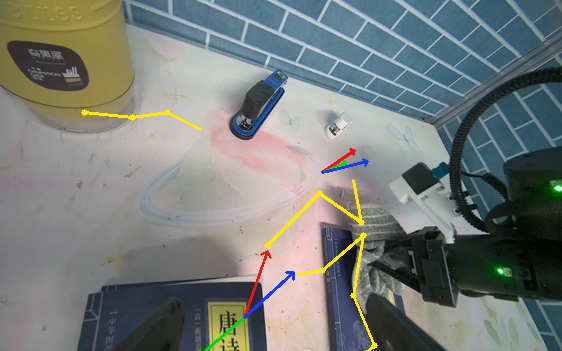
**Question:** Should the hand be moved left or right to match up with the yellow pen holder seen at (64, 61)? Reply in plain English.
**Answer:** Left, I think.

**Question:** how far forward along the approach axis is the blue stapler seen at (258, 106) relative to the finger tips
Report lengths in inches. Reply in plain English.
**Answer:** Around 8.7 inches to go.

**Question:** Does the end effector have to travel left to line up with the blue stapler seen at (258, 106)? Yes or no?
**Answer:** Yes.

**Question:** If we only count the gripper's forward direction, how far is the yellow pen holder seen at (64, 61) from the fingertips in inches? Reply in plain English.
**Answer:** It's 4.4 inches.

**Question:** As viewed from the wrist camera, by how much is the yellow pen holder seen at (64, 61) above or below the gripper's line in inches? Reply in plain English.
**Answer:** Looks like 4.0 inches up.

